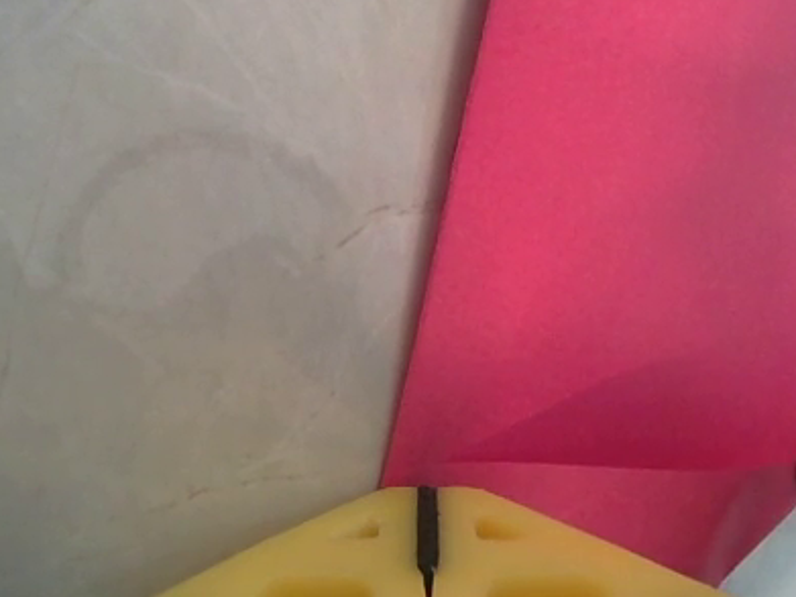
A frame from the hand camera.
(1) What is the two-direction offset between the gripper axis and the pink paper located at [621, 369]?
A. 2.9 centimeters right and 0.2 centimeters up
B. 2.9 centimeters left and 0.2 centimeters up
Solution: A.
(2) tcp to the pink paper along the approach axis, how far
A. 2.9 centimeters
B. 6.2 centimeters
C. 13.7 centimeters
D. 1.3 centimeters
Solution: A.
